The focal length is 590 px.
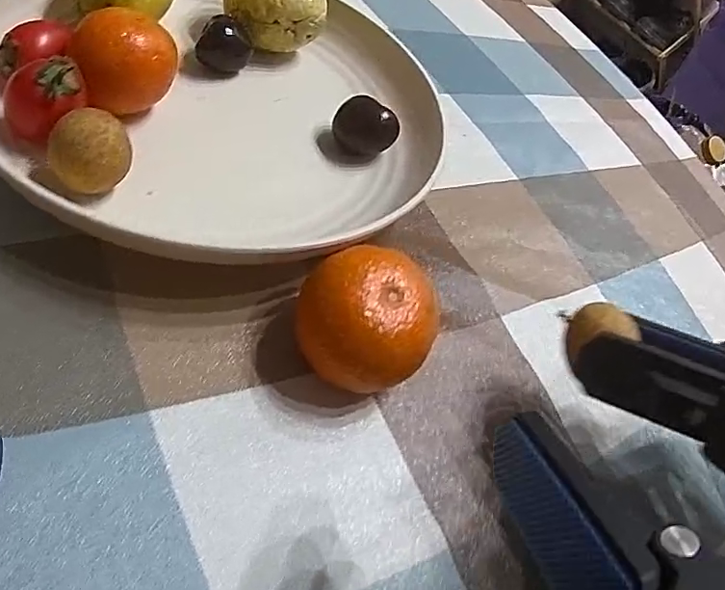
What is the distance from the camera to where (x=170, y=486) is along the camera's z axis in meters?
0.139

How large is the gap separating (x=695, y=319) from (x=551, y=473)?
222 millimetres

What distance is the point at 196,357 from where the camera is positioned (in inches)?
6.43

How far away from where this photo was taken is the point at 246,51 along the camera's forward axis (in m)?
0.234

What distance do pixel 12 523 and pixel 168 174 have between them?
0.128 m

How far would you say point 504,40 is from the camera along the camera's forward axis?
15.14 inches

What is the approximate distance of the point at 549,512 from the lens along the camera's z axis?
9.6cm

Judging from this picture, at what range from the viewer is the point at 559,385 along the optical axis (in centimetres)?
20.9

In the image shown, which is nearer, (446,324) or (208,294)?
(208,294)

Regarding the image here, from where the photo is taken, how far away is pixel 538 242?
0.253 metres

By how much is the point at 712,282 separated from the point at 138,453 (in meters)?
0.307

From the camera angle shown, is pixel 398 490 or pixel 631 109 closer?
pixel 398 490

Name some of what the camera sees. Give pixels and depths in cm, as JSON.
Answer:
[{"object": "cream plate", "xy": [263, 225], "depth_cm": 19.7}]

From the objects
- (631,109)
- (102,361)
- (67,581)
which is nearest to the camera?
(67,581)

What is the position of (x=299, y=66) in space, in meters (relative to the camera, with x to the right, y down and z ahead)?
(-0.027, -0.107, 0.262)

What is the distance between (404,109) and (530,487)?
0.188 m

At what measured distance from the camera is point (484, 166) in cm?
27.3

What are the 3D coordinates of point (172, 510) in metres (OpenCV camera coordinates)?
(-0.045, 0.055, 0.136)
